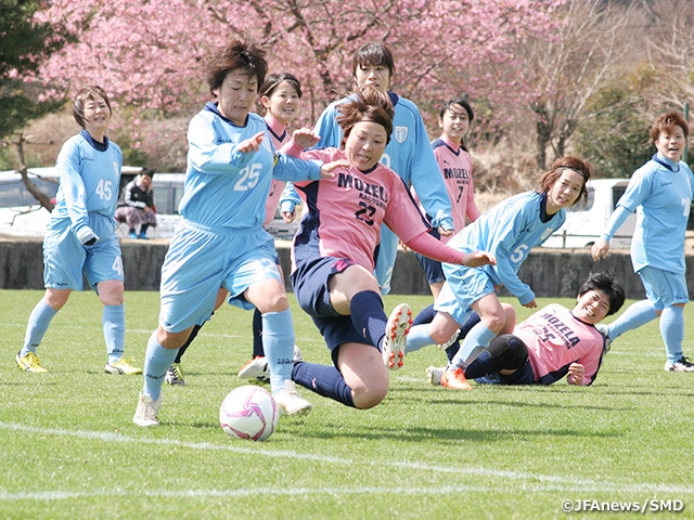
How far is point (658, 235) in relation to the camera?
17.5 meters

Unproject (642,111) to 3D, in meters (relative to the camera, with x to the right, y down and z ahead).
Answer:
(8.94, -4.51, 60.16)

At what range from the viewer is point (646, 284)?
17.9m

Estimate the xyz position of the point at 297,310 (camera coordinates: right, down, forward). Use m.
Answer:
(-0.69, 0.71, 27.81)

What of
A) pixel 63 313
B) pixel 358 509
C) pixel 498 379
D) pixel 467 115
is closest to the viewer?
pixel 358 509

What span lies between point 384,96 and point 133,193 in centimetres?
3672

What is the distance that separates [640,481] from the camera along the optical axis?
25.3 ft

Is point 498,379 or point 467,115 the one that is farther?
point 467,115

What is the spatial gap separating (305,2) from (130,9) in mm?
4309

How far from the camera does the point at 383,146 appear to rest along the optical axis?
34.8ft

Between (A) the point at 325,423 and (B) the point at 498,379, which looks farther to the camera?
(B) the point at 498,379

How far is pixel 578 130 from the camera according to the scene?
216 ft

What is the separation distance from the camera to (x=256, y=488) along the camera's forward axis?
727 centimetres

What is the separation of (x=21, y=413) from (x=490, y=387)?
13.8 feet

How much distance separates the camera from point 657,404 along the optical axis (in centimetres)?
1228

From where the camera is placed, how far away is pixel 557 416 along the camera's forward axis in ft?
36.3

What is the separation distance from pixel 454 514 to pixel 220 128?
370 centimetres

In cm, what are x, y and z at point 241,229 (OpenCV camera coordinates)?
(-52, -15, 984)

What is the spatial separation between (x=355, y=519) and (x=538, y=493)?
961 mm

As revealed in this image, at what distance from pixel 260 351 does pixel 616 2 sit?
64668 millimetres

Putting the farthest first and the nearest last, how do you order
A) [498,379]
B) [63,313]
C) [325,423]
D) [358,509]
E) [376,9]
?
[376,9] > [63,313] > [498,379] > [325,423] > [358,509]

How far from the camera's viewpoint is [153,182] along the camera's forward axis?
60094 millimetres
